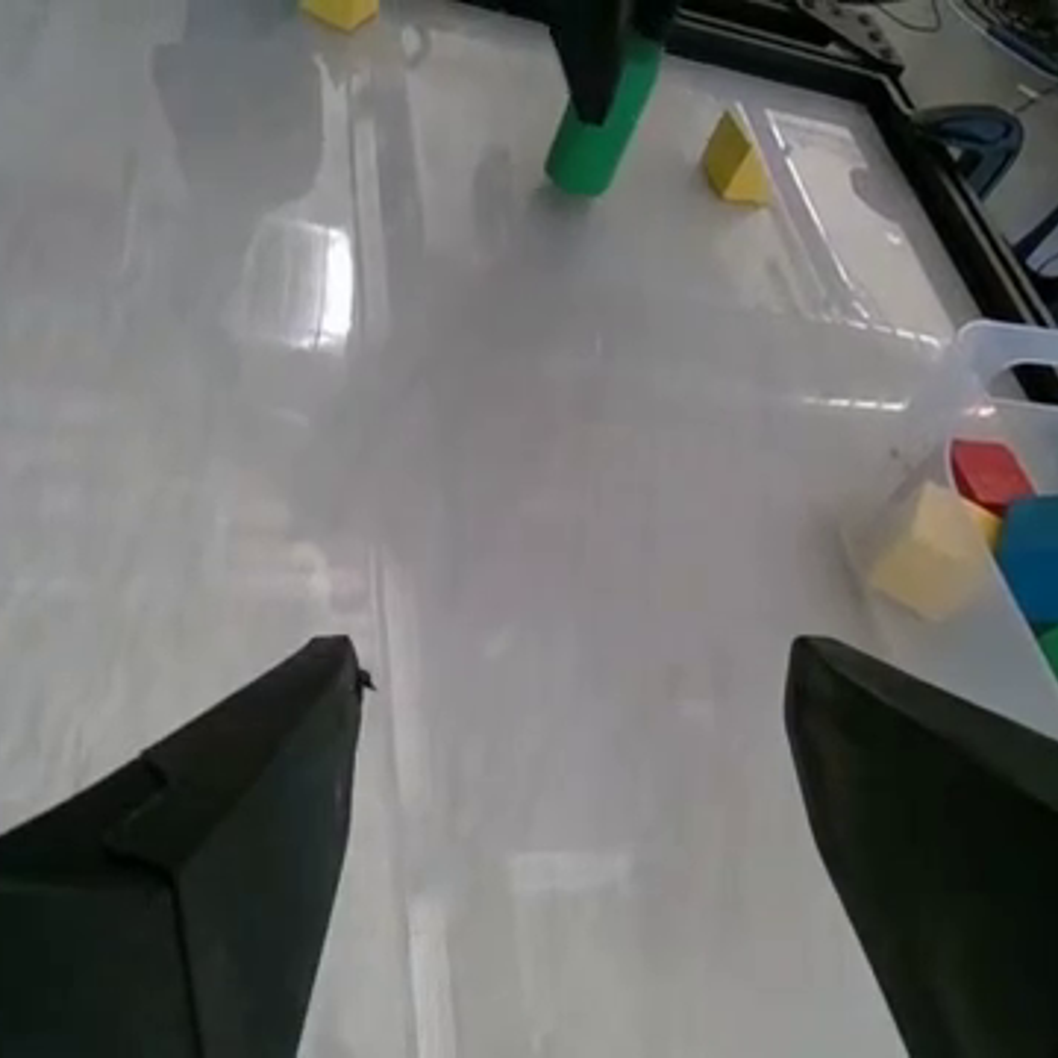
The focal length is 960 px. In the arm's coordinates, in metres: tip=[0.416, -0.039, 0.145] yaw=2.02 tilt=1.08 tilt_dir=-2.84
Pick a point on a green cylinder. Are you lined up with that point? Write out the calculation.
Green cylinder: at (598, 133)
Going straight down, the gripper lands at: (341, 1011)
Gap right in the image ≈ 0.068 m
Gap up in the image ≈ 0.332 m
Image right, in the arm's axes = (cos(yaw), sin(yaw)) = (cos(2.02), sin(2.02)) = (-0.434, 0.901)
Image up, in the arm's axes = (-sin(yaw), cos(yaw)) = (-0.901, -0.434)
Move = gap right × image right + gap up × image up = 0.068 × (-0.434, 0.901) + 0.332 × (-0.901, -0.434) = (-0.329, -0.083) m
New position = tip + move = (0.416, -0.039) + (-0.329, -0.083) = (0.087, -0.122) m
Length of the move = √((-0.329)² + (-0.083)²) = 0.339 m
Lined up (within 0.02 m)? 0.339 ≥ 0.02, so no
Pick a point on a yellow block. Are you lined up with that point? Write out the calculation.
Yellow block: at (733, 154)
Going straight down, the gripper lands at: (341, 1011)
Gap right in the image ≈ 0.145 m
Gap up in the image ≈ 0.377 m
Image right, in the arm's axes = (cos(yaw), sin(yaw)) = (cos(2.02), sin(2.02)) = (-0.434, 0.901)
Image up, in the arm's axes = (-sin(yaw), cos(yaw)) = (-0.901, -0.434)
Move = gap right × image right + gap up × image up = 0.145 × (-0.434, 0.901) + 0.377 × (-0.901, -0.434) = (-0.403, -0.033) m
New position = tip + move = (0.416, -0.039) + (-0.403, -0.033) = (0.013, -0.072) m
Length of the move = √((-0.403)² + (-0.033)²) = 0.404 m
Lined up (within 0.02 m)? 0.404 ≥ 0.02, so no
